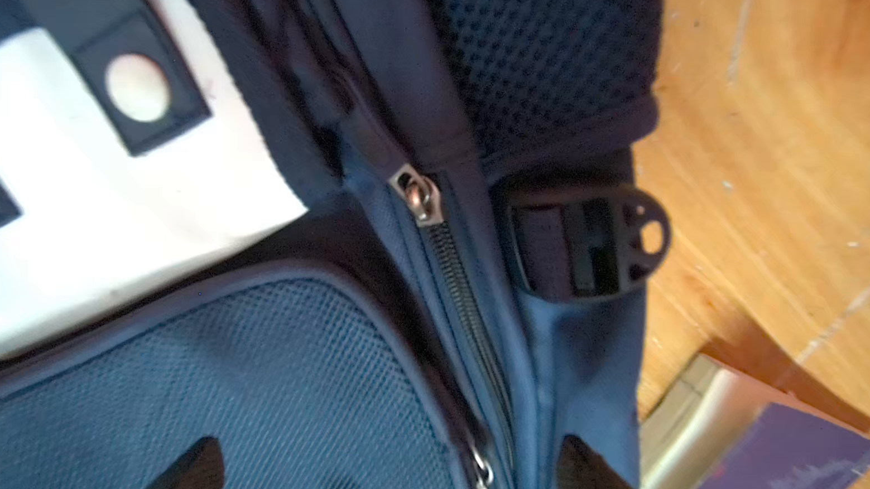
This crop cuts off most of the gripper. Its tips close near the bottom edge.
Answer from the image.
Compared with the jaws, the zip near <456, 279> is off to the right.
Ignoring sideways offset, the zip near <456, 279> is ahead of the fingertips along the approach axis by 3 cm.
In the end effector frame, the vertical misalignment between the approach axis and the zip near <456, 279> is 3 cm up.
